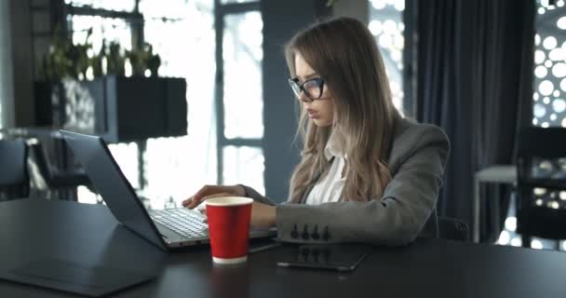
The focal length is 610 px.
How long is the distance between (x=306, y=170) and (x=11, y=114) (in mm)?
4057

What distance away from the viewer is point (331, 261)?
1017 mm

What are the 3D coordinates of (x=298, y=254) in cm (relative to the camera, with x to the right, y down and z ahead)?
(3, 19, 108)

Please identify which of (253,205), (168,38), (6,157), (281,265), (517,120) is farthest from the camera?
(168,38)

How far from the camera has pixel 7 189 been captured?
303cm

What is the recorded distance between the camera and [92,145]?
112 centimetres

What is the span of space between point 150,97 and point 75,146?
3157 mm

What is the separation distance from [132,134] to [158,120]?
25 centimetres

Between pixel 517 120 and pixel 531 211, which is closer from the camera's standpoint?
pixel 531 211

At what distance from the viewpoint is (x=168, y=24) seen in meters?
5.61

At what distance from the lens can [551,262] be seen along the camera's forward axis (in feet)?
3.39

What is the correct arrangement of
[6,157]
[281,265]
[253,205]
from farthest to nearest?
1. [6,157]
2. [253,205]
3. [281,265]

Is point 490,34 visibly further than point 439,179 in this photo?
Yes

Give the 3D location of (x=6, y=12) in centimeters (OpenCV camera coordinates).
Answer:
(-226, -111, 497)

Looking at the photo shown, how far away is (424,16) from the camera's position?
168 inches

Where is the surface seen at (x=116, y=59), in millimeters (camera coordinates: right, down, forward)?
(-1218, -658, 4465)

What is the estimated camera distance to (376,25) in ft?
14.8

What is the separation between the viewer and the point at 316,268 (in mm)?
979

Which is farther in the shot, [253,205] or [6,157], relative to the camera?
[6,157]

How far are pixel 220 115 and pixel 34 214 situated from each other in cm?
408

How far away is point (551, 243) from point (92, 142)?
359cm

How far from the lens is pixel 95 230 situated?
1331 mm

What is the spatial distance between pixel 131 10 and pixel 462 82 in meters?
3.01
